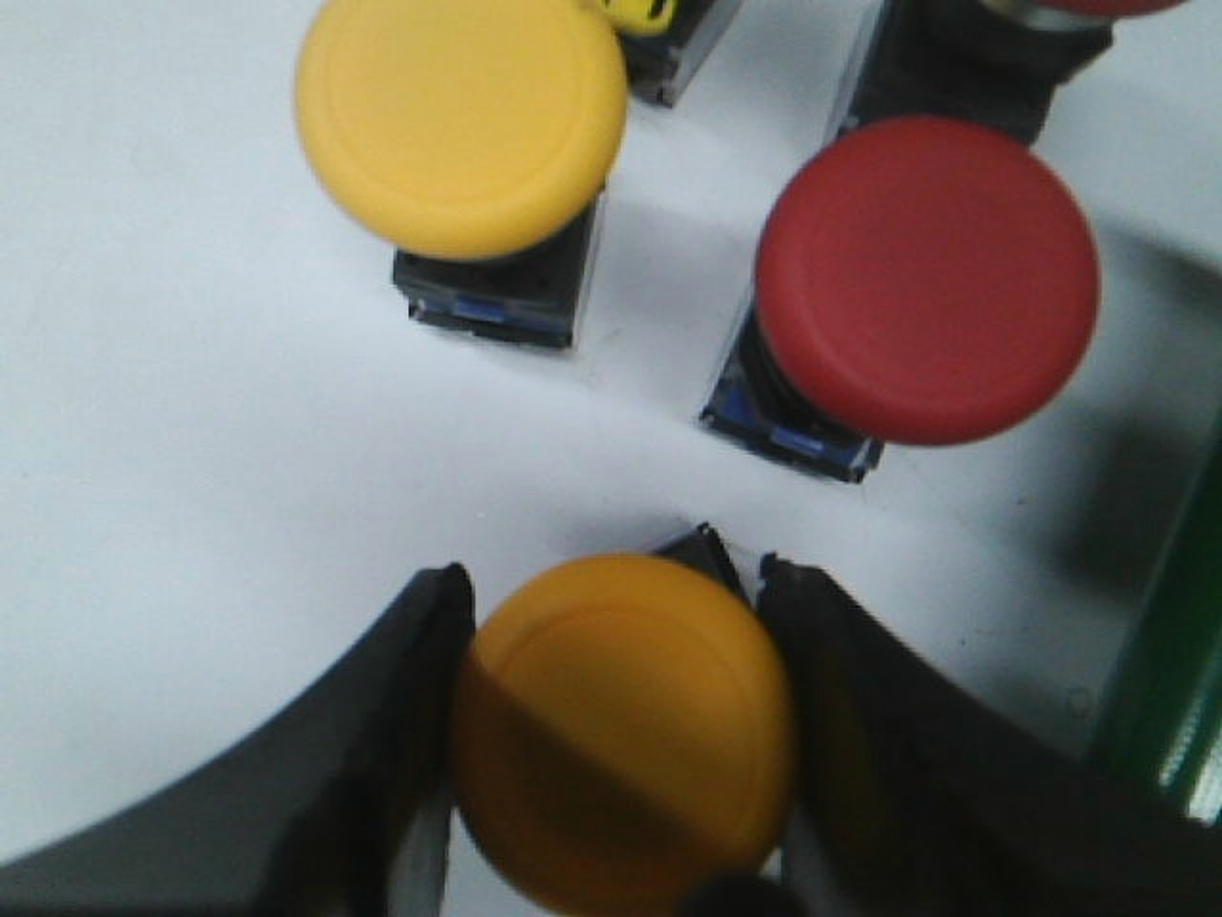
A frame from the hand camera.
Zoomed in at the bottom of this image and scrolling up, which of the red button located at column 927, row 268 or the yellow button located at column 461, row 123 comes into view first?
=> the red button
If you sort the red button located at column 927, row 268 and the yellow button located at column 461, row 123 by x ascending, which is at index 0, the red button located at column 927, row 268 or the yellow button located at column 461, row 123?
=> the yellow button
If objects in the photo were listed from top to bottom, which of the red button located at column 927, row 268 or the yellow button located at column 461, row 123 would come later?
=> the red button
